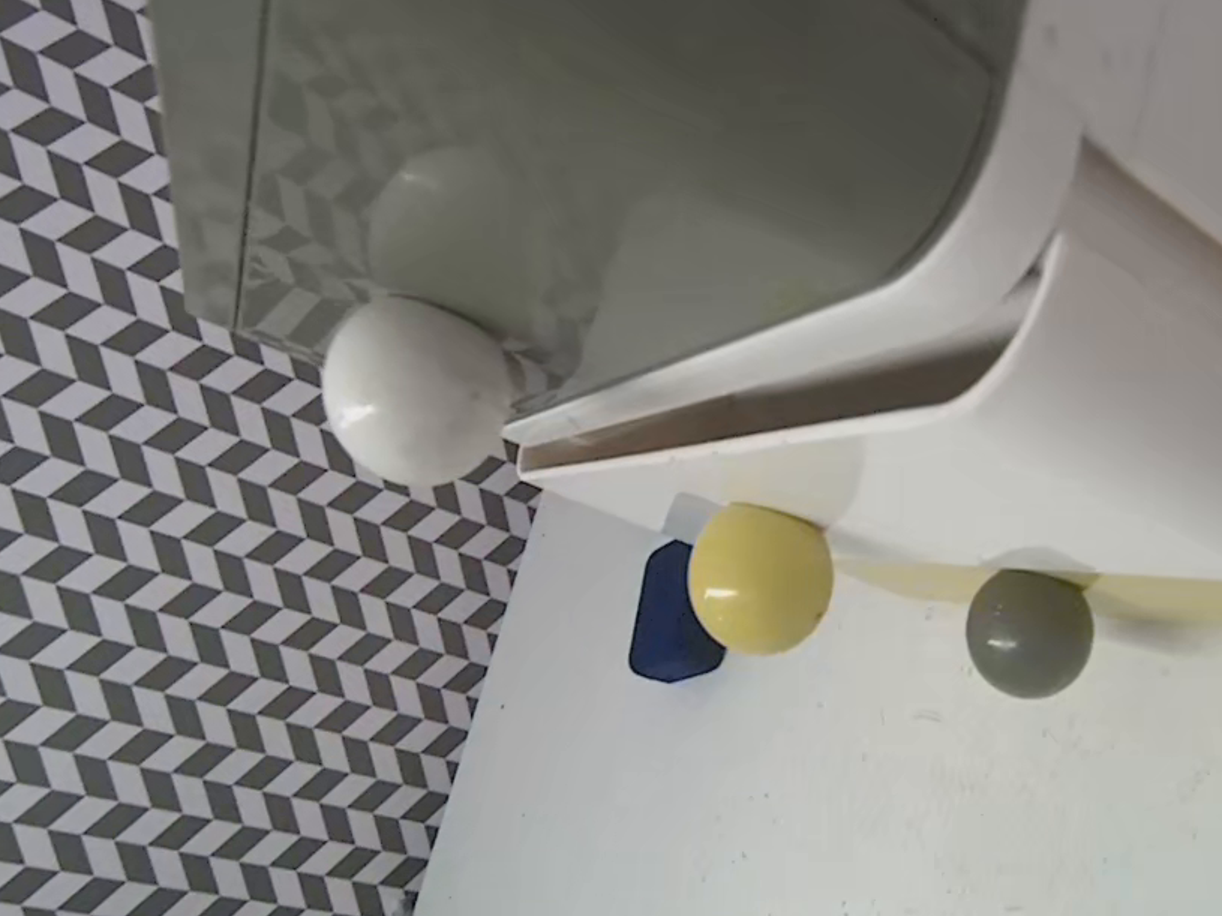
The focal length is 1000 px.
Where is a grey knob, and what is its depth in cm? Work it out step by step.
Location: (1027, 631)
Edge pixels: (966, 634), (1093, 634)
Size in the image = 1093 - 966 = 127 px
Physical size ~ 2.5 cm
Distance = focal length * physical size / size in the image = 1000 * 2.5 / 127 = 19.7 cm
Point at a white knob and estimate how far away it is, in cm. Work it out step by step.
Location: (420, 392)
Edge pixels: (320, 367), (508, 421)
Size in the image = sqrt((508 - 320)**2 + (421 - 367)**2) = 196 px
Physical size ~ 2.8 cm
Distance = focal length * physical size / size in the image = 1000 * 2.8 / 196 = 14.3 cm
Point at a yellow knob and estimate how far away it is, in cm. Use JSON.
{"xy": [756, 576], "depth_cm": 18.3}
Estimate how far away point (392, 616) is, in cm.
73.2
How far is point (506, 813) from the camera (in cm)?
57.0
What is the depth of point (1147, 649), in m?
0.231
